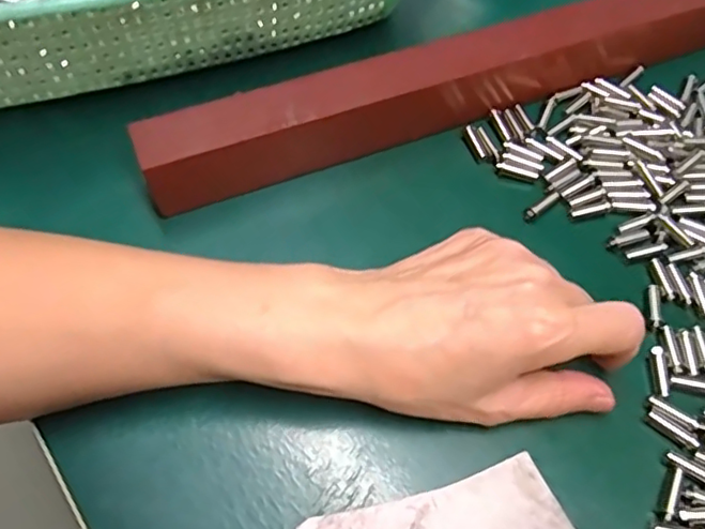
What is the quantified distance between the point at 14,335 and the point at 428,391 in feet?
0.47

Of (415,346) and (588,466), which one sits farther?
(588,466)

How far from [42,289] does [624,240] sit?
24.5cm

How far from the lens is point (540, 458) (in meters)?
0.24

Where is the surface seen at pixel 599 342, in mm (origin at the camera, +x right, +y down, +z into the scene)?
(87, 27, 217)

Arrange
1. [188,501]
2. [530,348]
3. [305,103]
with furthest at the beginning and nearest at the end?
[305,103], [188,501], [530,348]

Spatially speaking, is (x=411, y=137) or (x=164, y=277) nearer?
(x=164, y=277)

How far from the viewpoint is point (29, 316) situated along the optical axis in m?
0.22

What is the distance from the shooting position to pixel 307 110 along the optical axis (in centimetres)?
28.0

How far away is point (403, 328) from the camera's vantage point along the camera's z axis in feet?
0.73

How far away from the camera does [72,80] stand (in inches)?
11.97

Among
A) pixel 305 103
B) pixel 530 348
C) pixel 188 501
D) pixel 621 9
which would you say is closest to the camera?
pixel 530 348

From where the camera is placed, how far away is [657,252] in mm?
286

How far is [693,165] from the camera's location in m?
0.30

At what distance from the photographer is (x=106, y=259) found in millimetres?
237

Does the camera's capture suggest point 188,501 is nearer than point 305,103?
Yes

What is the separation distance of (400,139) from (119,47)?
138mm

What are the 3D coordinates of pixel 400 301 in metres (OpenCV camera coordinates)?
(0.018, 0.013, 0.228)

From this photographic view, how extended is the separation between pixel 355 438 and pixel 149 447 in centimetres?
7.8

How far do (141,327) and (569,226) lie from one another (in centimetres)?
19.7

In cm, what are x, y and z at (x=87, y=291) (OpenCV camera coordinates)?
(-9.3, 0.9, 22.7)

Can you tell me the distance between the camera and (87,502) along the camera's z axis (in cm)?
23.5

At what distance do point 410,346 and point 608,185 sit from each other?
150 mm
